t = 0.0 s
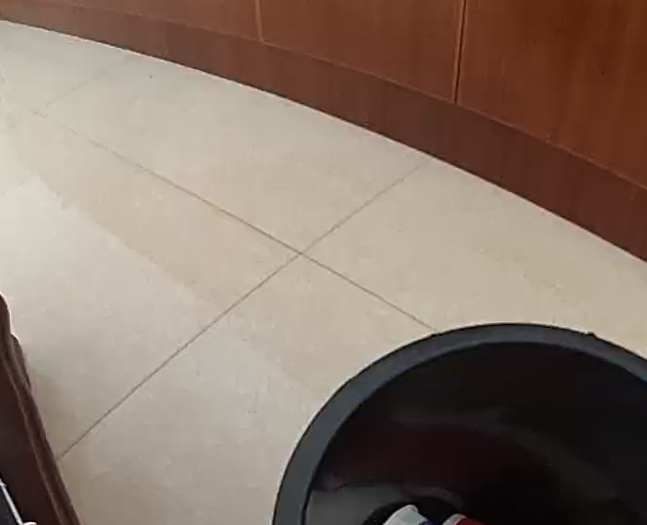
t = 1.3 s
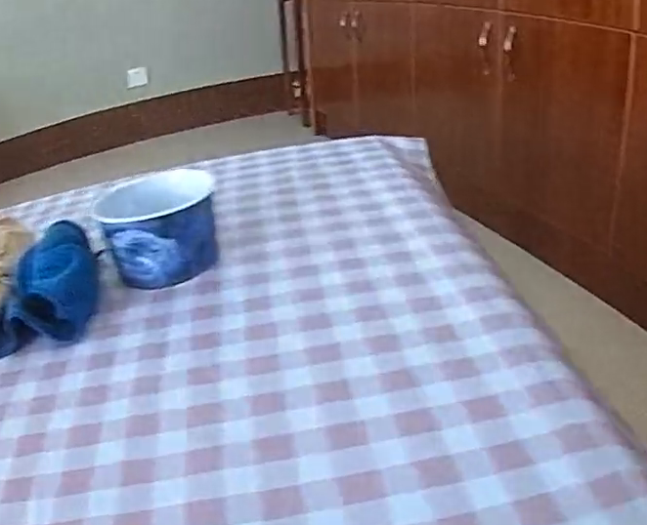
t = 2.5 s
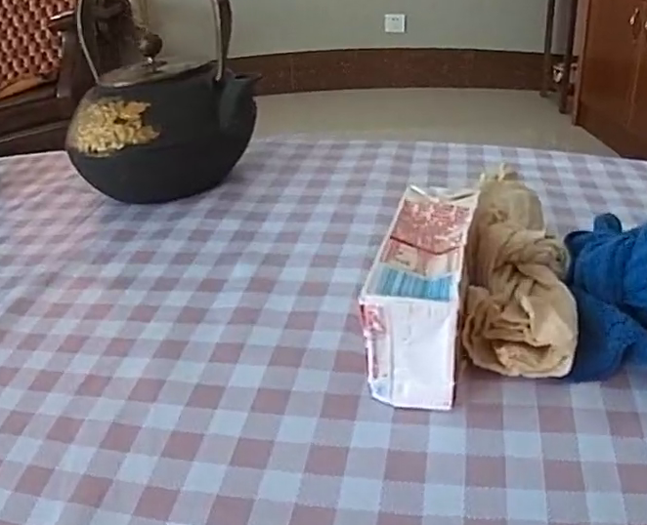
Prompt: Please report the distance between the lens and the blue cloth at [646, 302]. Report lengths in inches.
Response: 9.2 inches

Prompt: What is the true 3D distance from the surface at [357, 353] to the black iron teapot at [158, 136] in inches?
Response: 8.7 inches

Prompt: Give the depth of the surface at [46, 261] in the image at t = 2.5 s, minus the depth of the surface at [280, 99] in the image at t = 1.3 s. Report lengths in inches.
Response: -96.7 inches

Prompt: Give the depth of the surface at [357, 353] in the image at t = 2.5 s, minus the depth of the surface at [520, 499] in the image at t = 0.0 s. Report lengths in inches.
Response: -5.6 inches

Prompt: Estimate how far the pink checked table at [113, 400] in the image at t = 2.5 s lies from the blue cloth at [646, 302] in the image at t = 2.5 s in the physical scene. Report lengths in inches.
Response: 9.4 inches

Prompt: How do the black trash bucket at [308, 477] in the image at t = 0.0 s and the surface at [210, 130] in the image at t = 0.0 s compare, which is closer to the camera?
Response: the black trash bucket at [308, 477] in the image at t = 0.0 s

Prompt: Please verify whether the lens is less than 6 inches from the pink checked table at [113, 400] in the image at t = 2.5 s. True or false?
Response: false

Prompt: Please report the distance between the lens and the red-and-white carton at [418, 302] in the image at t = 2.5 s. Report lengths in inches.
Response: 8.1 inches

